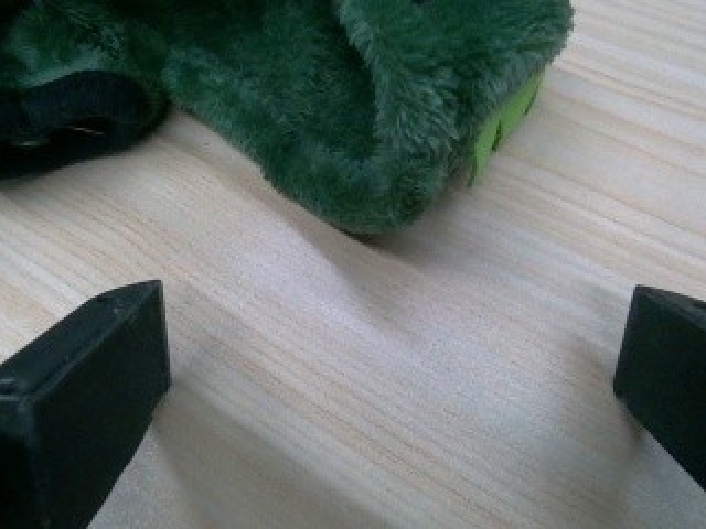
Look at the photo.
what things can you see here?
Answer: a fuzzy dark green item with a bit of bright green trim, a black band or loop, a light wood-grain surface and two black gripper jaws.
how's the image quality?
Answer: a bit soft and grainy, but clear enough
Camera-to-spot at pixel x=215, y=175 range? Report lengths in cm. Just the number.
Answer: 12.2
How far does the spot at pixel x=698, y=113 lie from the point of view of this shot? Report lengths in cm. Just the number.
Answer: 13.5
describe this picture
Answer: a gripper's two dark jaws are open over a pale wood-grain surface, with a fuzzy green plush-looking item lying at the top of the view.
Distance of the plush near x=318, y=89 from the lens? Report lengths in cm. Just the number.
Answer: 10.9
Find the depth of the spot at pixel x=698, y=89. Report lengths in cm. Just the number.
Answer: 13.9
